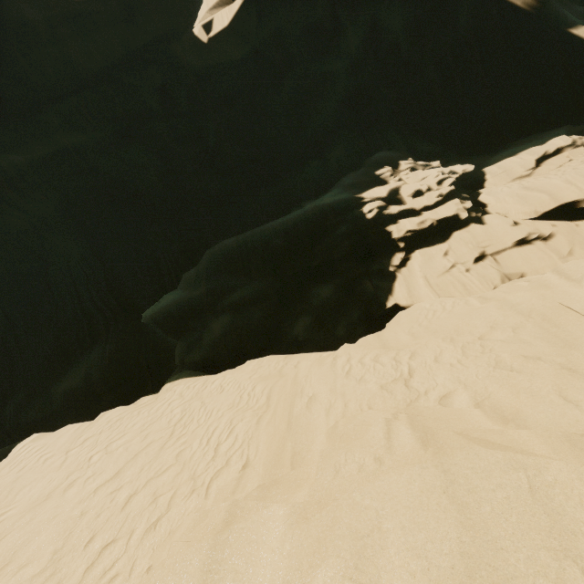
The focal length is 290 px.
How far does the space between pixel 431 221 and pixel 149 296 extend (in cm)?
1811

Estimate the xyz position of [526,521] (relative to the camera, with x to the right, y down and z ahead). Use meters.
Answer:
(1.44, 1.41, 1.79)

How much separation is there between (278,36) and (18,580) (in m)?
24.0

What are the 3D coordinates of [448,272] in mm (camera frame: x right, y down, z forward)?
(6532, -819, 12188)

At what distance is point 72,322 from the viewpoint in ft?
69.9

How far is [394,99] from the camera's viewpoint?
1925 centimetres

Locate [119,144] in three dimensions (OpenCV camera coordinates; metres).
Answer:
(-10.98, -9.36, 18.55)

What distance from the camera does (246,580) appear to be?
6.77ft

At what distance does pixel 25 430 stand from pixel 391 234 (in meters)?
28.4

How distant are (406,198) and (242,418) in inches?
525

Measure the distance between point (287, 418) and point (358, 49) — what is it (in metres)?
21.6

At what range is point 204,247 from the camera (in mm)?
20312

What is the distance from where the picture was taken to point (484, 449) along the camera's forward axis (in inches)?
89.6

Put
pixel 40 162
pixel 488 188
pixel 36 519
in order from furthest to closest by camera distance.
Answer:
pixel 40 162, pixel 488 188, pixel 36 519

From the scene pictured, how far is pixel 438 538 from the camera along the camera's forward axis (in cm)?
185

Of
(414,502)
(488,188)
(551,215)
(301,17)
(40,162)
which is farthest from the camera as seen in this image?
(40,162)

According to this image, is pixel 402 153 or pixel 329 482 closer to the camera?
pixel 329 482

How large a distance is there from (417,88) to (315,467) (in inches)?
896

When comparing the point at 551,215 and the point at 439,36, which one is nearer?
the point at 551,215

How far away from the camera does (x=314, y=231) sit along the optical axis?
16359 millimetres

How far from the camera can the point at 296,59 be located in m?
17.9

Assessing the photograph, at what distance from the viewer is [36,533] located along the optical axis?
5988 millimetres

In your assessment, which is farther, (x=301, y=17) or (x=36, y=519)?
(x=301, y=17)
